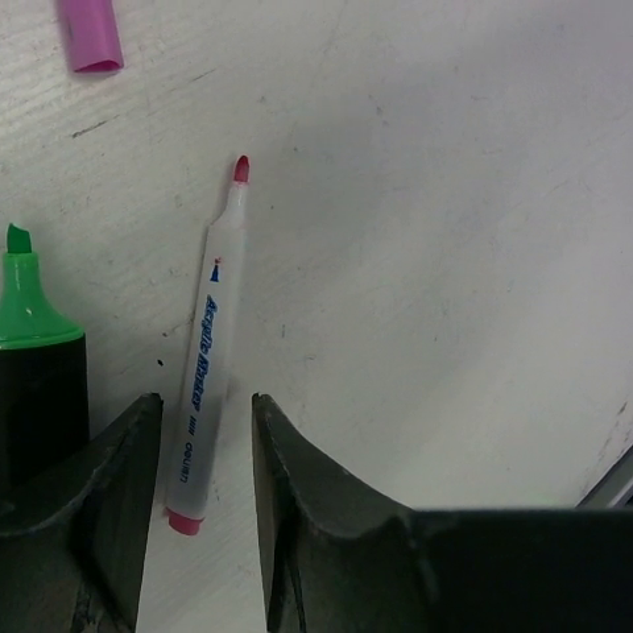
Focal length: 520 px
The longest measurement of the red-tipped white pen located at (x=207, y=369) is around 11.6 centimeters.
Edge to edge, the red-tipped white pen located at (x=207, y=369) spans 1.2 centimeters.
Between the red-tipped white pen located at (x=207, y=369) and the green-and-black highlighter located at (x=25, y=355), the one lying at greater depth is the red-tipped white pen.
